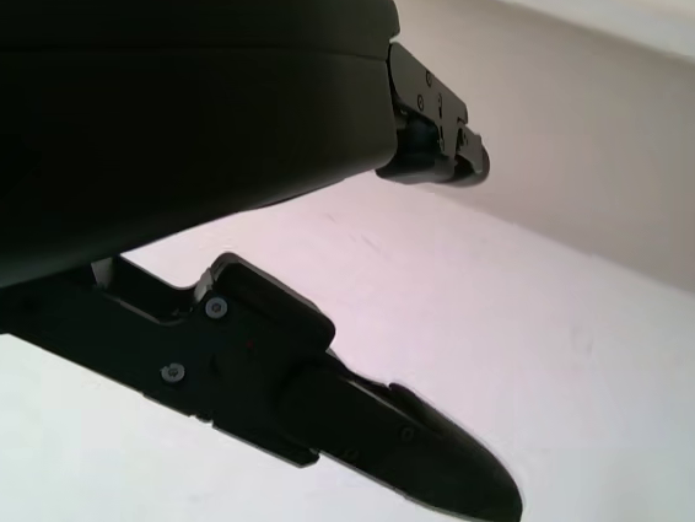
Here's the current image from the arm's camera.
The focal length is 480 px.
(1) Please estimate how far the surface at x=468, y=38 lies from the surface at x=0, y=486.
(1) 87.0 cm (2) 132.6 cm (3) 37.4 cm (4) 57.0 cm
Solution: 4
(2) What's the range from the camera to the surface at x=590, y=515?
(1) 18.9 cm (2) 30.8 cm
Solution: 2
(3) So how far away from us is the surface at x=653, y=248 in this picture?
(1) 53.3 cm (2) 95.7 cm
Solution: 1
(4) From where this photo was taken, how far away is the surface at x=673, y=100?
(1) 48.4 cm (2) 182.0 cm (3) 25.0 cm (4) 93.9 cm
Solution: 1
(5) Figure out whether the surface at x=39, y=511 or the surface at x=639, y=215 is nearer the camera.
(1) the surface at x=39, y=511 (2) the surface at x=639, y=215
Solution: 1
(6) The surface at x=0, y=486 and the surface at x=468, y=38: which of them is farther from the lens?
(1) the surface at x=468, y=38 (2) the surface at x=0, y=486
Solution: 1
